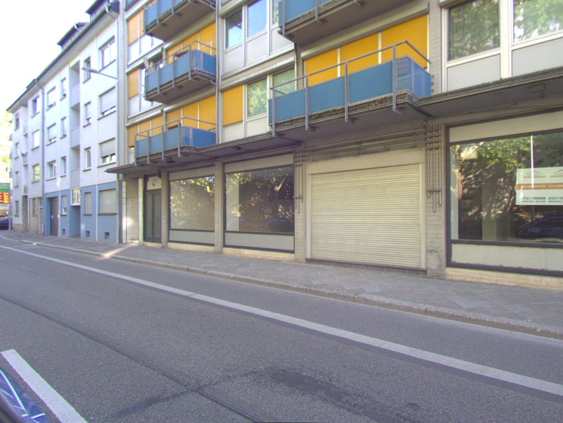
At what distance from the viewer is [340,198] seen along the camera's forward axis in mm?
9706

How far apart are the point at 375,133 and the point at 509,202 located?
8.06 metres

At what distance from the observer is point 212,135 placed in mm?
13214

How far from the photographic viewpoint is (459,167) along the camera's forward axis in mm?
8170

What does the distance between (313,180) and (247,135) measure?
11.2 feet

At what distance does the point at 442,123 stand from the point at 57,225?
29343 millimetres

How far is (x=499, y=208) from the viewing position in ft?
38.5

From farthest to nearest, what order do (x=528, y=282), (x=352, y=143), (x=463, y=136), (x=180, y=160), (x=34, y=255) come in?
(x=34, y=255) > (x=180, y=160) > (x=352, y=143) > (x=463, y=136) > (x=528, y=282)

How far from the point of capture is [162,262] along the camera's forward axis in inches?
471

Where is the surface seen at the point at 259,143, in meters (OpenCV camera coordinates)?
(-0.66, -2.02, 10.82)

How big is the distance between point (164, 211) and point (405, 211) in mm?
11093

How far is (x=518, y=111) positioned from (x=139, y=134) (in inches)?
636

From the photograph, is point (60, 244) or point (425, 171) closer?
point (425, 171)

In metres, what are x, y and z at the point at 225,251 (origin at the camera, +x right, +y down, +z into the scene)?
(-2.05, 1.45, 13.00)

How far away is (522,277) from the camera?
6.80 m

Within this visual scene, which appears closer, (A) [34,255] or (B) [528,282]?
(B) [528,282]

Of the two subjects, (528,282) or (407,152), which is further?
(407,152)

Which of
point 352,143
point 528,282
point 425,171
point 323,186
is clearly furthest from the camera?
point 323,186

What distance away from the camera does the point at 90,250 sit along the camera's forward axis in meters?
16.9

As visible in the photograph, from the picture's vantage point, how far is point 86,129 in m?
22.5

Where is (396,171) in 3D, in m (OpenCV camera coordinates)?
(2.83, -0.95, 8.59)

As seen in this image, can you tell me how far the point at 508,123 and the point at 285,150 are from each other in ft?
19.6

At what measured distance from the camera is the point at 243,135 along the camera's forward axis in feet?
41.1
